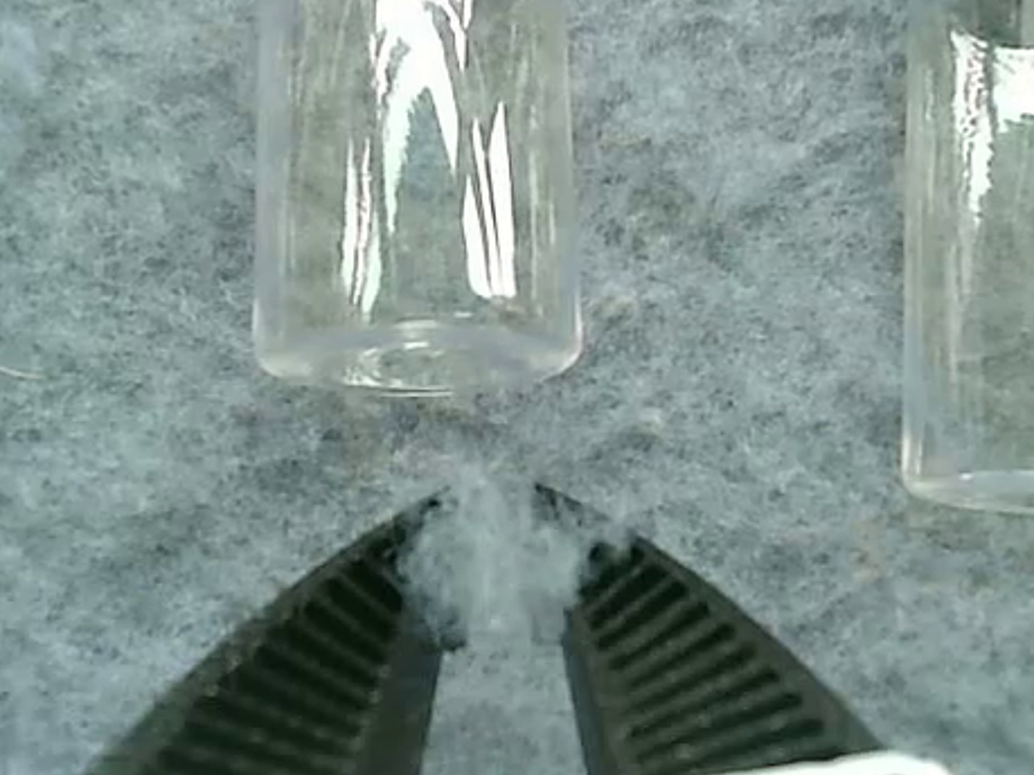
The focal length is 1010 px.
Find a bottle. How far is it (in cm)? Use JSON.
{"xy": [415, 95], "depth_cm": 13.1}
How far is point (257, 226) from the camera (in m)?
0.153
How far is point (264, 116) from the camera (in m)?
0.152
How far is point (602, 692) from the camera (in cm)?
9.9
